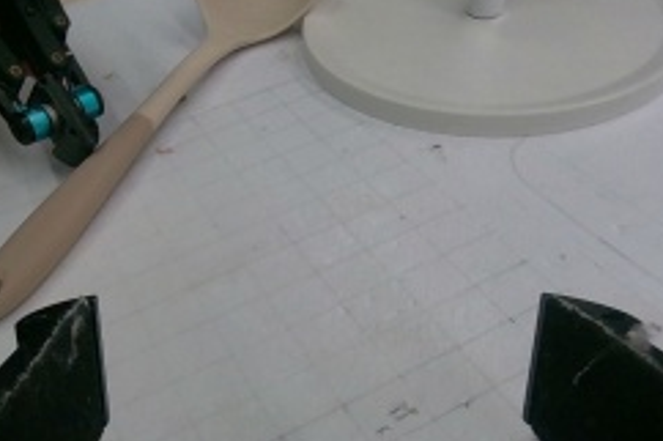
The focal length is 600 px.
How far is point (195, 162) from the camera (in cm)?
30.2
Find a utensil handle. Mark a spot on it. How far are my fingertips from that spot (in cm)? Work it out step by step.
Where the fingertips would meet: at (301, 343), depth ~ 11.2 cm
Utensil handle: at (47, 234), depth ~ 26.1 cm
Ahead = object depth - fingertip depth = 26.1 - 11.2 = 14.9 cm
Right of the fingertips ~ -10.0 cm
Down from the fingertips ~ -3.9 cm
Straight-line distance = sqrt(ahead**2 + right**2 + down**2) = sqrt(14.9**2 + (-10.0)**2 + (-3.9)**2) = 18.4 cm
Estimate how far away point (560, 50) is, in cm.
30.5
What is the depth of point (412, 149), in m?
0.286
